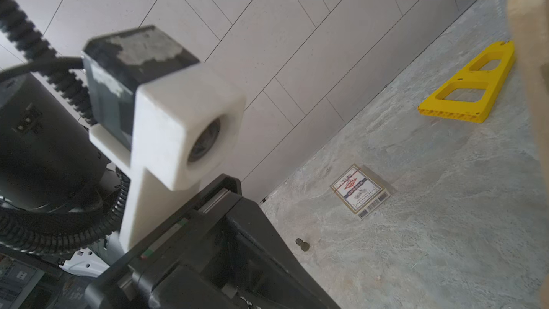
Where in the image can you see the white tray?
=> I can't see the white tray here.
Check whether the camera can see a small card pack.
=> yep
